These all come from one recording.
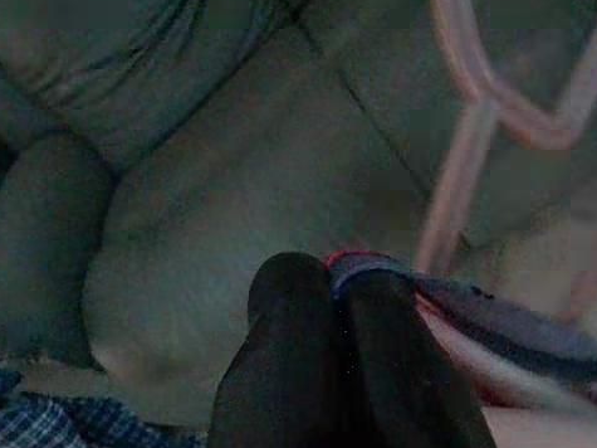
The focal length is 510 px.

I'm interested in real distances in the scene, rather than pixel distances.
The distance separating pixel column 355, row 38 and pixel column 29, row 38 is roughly 59 cm.
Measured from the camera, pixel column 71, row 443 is 44 cm away.
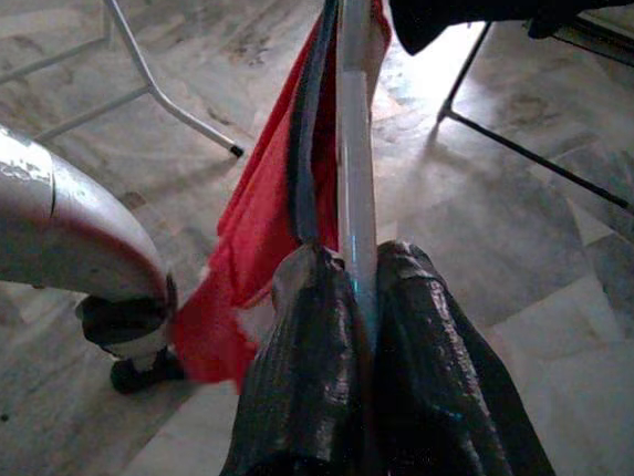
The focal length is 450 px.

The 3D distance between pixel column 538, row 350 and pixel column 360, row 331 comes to 86 cm.
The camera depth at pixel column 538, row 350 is 81 cm.
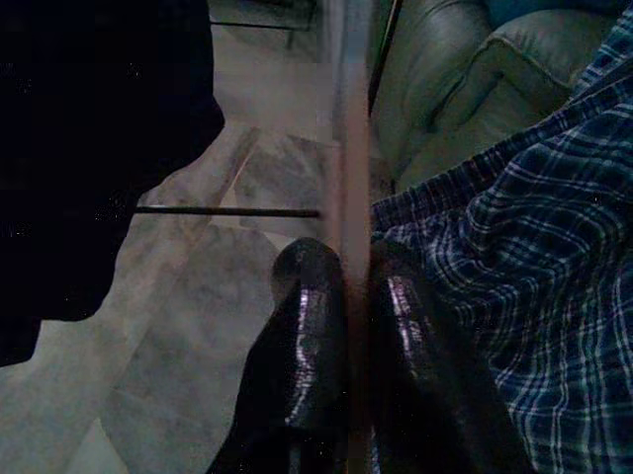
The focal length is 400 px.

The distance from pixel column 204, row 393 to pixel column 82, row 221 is 52 cm.
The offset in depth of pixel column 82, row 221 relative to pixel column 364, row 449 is 18 cm.
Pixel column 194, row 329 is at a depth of 73 cm.
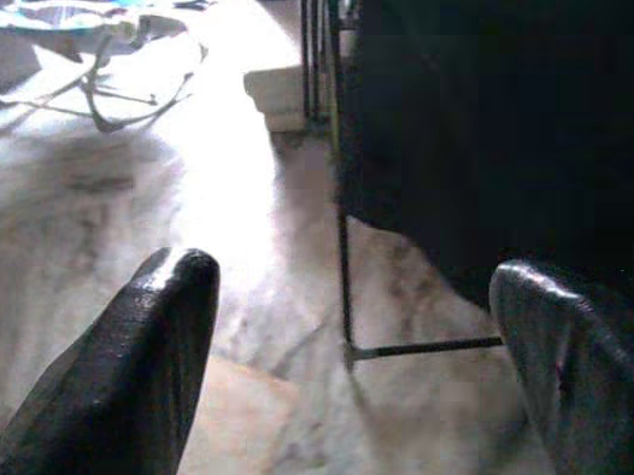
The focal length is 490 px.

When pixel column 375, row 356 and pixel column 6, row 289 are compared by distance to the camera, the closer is pixel column 375, row 356.
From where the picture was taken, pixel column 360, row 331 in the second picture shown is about 7 cm away.
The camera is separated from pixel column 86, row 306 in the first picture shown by 74 cm.
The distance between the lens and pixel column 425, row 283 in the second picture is 7 cm.
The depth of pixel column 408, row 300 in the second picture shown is 7 cm.
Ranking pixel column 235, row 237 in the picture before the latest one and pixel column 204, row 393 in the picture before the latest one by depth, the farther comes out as pixel column 235, row 237 in the picture before the latest one.
